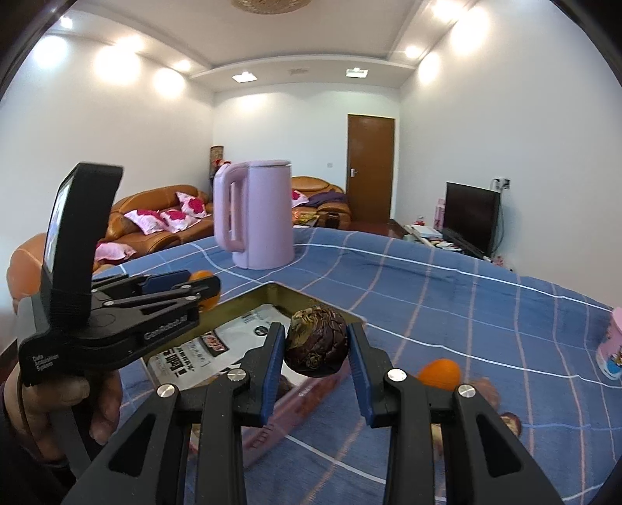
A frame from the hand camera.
Point column 440, row 225 lies at a distance from the dark brown wrinkled fruit seen at column 317, row 346 of about 237 cm.
The z-distance from the camera to point column 174, row 252 is 46 cm.
A string stretched from point column 174, row 252 to point column 428, row 130 would measure 313 cm.
A straight line from point column 208, row 317 to point column 289, row 134 would be 435 cm long.
Depth-wise, of point column 289, row 134 and the dark brown wrinkled fruit seen at column 317, row 346, the nearer is the dark brown wrinkled fruit seen at column 317, row 346.
From where the picture was taken, point column 428, row 130 is about 241 cm away.
From the camera, point column 428, row 150 is more distant than point column 440, row 225 by 41 cm.
From the camera's viewpoint, the farther of point column 439, row 197 and point column 208, row 317 is point column 439, row 197.
